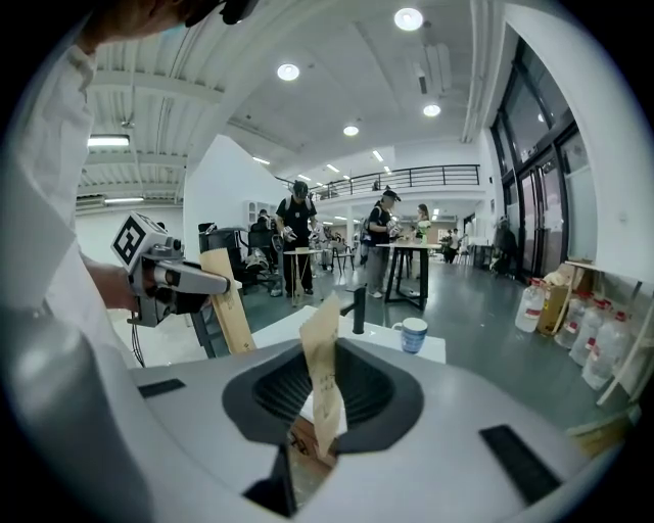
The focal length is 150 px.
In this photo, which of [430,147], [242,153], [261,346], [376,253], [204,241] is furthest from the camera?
[430,147]

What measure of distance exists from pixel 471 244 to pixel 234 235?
22.143 ft

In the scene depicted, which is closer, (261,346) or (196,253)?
(261,346)

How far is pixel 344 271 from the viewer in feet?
12.56

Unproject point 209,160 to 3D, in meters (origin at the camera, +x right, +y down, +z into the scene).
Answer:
(-2.687, -2.299, 2.555)

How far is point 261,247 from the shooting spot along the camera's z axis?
8.269 feet

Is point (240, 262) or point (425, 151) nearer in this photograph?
point (240, 262)

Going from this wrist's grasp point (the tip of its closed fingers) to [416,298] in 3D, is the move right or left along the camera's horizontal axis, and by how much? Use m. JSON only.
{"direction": "right", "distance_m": 1.185}

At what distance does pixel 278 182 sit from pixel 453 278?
17.913 ft

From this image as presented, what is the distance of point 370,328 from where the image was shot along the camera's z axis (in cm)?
55.3

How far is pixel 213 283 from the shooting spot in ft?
0.58

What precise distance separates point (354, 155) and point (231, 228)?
282.19 inches

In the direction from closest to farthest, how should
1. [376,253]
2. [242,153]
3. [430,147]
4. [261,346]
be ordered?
[261,346]
[376,253]
[242,153]
[430,147]

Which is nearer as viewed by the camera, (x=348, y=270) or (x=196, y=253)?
(x=196, y=253)

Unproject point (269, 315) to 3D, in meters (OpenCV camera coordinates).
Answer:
(-0.692, 0.595, 1.645)

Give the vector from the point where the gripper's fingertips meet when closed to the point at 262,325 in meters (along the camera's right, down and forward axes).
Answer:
(-0.681, 0.581, 1.325)

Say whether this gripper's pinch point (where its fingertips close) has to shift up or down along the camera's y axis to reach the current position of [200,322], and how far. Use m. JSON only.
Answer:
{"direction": "down", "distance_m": 0.362}

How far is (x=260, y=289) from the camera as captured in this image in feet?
8.17

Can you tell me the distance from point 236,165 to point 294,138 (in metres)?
4.50

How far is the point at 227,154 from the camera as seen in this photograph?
2924mm

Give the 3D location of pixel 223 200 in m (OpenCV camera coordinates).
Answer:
(-2.446, -1.437, 2.985)

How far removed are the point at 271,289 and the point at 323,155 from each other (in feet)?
24.66

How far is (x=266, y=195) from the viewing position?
404.6 cm

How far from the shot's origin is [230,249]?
228.8 centimetres

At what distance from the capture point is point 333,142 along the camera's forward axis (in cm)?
612.6

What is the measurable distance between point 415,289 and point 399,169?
5.56 m

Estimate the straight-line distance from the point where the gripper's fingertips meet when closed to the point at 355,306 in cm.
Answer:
41.9
